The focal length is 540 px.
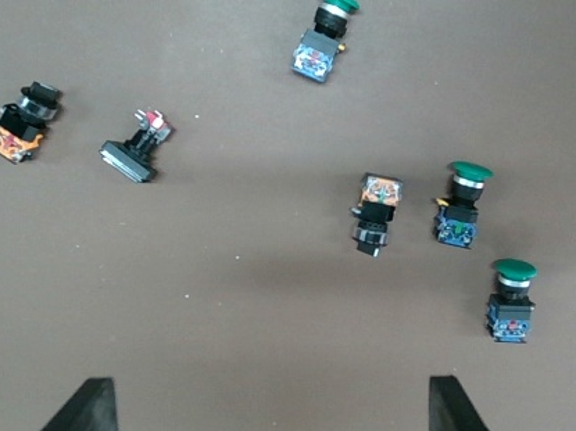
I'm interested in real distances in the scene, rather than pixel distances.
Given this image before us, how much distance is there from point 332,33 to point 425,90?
0.10 metres

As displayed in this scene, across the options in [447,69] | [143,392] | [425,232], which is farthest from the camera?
[143,392]

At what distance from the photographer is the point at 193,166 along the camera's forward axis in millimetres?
530

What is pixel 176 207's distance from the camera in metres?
0.54

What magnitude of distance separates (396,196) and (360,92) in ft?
0.34

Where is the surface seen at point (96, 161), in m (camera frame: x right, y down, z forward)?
(-0.188, -0.054, 0.533)

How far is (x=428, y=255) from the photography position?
1.764 feet

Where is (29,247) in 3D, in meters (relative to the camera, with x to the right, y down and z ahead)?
(-0.264, 0.032, 0.556)

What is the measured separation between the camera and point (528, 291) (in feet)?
1.77

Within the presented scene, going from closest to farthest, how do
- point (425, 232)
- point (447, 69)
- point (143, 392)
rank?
point (447, 69) < point (425, 232) < point (143, 392)

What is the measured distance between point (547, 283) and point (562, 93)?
0.623 feet

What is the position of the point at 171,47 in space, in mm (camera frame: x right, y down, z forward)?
(-110, -159, 505)

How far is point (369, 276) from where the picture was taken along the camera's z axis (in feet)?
1.79

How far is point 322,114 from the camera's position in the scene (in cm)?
51.2

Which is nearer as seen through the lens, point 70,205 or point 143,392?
point 70,205

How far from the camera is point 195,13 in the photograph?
497 mm

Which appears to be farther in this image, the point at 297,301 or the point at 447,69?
the point at 297,301

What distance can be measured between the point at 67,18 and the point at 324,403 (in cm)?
46.6

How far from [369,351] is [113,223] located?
29.5 centimetres

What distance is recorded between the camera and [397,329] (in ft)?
1.83

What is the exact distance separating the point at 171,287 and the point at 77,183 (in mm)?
140

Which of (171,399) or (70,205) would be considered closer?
(70,205)

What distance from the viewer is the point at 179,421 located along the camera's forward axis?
0.59 m
